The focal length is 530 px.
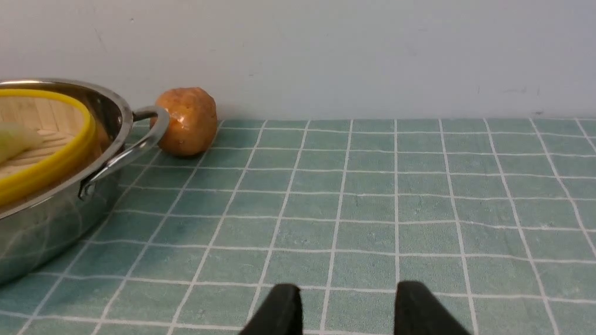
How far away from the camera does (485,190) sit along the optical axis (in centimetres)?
43.8

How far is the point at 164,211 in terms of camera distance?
45.5 cm

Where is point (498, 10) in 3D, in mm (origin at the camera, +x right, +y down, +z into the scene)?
(186, -146, 494)

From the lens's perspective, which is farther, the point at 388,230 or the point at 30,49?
the point at 30,49

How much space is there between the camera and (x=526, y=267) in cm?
35.4

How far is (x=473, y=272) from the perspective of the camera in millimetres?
355

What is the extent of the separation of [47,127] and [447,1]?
0.382 meters

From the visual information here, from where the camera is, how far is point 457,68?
0.530m

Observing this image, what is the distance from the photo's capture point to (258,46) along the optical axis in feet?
1.808

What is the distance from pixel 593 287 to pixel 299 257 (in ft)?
0.646

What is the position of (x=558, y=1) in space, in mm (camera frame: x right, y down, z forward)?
(238, -152, 481)

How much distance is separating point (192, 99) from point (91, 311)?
0.745ft

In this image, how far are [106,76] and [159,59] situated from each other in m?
0.067

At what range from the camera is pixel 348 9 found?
0.515 metres

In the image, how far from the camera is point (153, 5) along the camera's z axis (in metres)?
0.545

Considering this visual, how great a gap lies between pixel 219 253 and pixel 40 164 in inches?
5.35

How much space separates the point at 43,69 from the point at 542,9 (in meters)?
0.517

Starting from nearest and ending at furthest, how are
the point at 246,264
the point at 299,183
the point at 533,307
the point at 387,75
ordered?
the point at 533,307 < the point at 246,264 < the point at 299,183 < the point at 387,75

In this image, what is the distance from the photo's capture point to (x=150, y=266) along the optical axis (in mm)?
394

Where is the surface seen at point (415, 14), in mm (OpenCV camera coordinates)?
(112, -146, 507)

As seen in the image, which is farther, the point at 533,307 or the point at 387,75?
the point at 387,75

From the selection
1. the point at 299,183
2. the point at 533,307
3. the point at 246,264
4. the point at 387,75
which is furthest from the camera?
the point at 387,75

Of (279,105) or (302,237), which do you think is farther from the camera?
(279,105)
